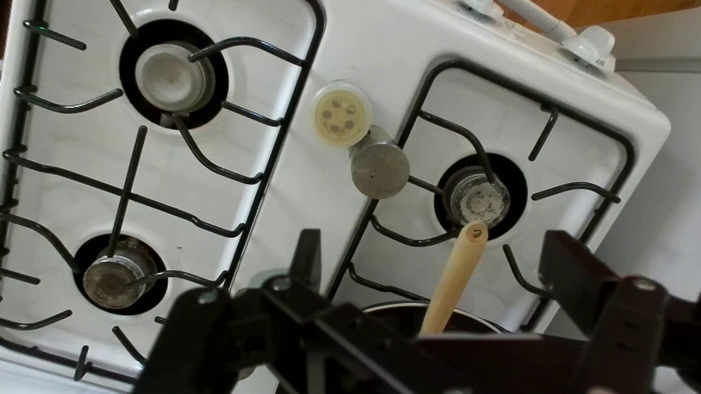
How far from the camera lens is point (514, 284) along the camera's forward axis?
471mm

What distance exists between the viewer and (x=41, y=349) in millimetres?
462

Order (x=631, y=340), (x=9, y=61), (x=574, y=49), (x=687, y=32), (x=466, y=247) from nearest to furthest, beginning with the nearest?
(x=631, y=340)
(x=466, y=247)
(x=9, y=61)
(x=574, y=49)
(x=687, y=32)

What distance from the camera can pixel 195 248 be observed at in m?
0.45

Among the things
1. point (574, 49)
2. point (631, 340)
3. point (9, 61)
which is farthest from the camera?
point (574, 49)

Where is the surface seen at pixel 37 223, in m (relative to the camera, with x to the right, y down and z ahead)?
(-0.292, 0.025, 0.384)

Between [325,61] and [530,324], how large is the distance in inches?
14.65

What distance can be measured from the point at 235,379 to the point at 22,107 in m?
0.40

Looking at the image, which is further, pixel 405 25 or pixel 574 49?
pixel 574 49

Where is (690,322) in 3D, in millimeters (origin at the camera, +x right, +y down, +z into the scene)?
(90, 33, 109)

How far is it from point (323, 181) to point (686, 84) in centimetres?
48.0

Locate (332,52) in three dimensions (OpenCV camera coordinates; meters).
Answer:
(-0.016, -0.130, 0.370)

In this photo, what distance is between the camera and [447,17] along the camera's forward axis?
1.207 feet

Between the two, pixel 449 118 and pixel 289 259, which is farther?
pixel 289 259

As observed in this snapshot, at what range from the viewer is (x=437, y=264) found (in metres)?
0.45

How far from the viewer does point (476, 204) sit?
0.43 metres

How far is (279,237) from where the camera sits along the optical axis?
1.382 feet

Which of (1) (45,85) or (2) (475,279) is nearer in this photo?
(1) (45,85)

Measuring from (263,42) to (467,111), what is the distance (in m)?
0.20

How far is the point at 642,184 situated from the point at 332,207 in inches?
15.92

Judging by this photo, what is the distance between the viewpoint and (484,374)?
0.277ft

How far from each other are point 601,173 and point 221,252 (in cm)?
40.8

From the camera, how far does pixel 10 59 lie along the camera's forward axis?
1.186 ft
